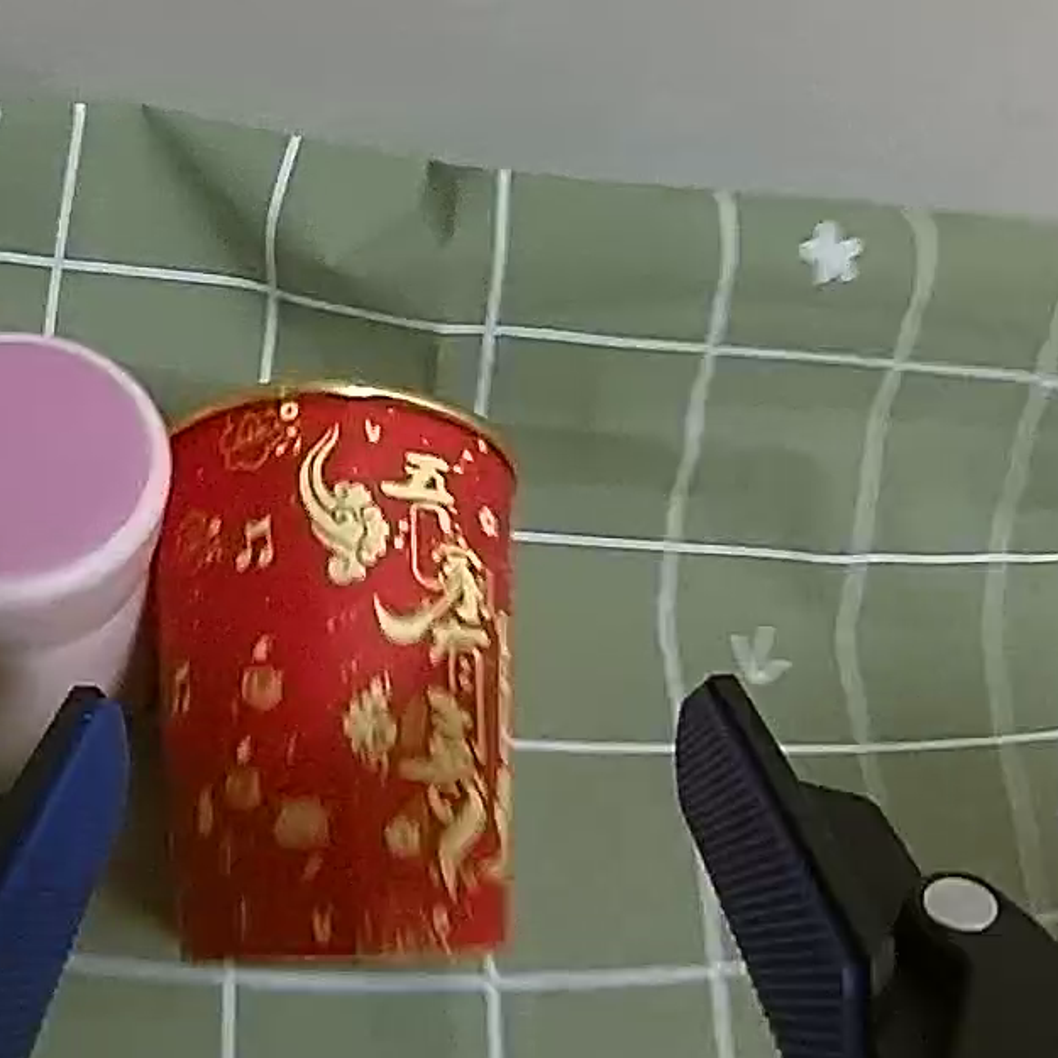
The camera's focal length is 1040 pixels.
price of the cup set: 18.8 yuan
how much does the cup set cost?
18.8 yuan
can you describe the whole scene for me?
a red cup with gold decorations and chinese characters sits on a green cloth with a white grid pattern, right next to a pink cup-like container at the left edge. two dark gripper fingers reach in from the bottom corners, open on either side of the red cup. behind the cloth there's a plain grey surface.
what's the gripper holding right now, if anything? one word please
nothing
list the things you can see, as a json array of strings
["red cup with gold decorations", "pink cup", "green cloth with white grid lines", "gripper fingers", "grey background surface"]
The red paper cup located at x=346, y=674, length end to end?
0.084 meters
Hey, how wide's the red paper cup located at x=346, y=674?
0.056 meters
